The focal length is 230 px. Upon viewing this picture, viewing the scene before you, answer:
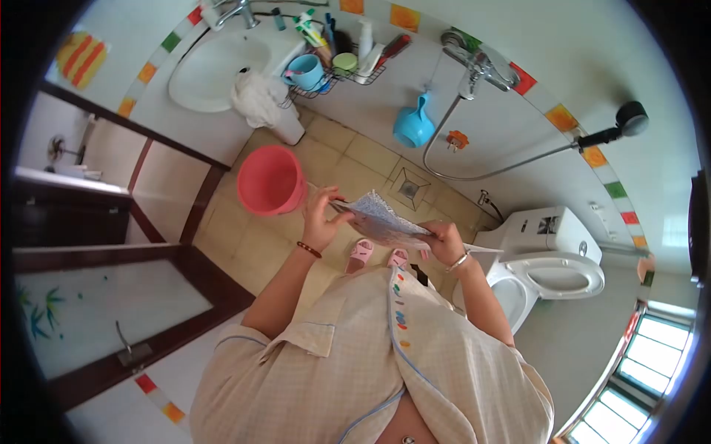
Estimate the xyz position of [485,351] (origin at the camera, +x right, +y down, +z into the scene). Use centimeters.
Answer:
(14.2, 14.0, 20.3)

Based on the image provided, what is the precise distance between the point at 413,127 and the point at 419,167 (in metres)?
0.54

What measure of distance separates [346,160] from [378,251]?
603 millimetres

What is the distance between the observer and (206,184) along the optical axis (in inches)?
56.26

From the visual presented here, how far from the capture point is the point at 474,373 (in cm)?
17.3

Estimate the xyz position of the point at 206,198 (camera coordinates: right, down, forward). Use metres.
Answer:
(-1.189, -0.234, 1.455)

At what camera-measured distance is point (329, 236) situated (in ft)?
1.41

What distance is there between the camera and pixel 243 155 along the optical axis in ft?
4.63

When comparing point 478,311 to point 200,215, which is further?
point 200,215

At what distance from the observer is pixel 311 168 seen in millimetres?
1459

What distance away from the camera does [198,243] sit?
148.7 cm

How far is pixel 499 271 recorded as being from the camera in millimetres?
881

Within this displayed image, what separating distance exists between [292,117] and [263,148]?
1.022ft

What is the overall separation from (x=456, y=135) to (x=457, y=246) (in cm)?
59.5

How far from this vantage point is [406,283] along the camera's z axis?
351 millimetres

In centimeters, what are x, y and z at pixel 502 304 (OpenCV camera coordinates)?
(103.7, 55.6, 135.6)

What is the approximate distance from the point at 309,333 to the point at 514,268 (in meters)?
0.95

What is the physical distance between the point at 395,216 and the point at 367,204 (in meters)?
0.05

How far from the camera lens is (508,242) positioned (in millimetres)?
866
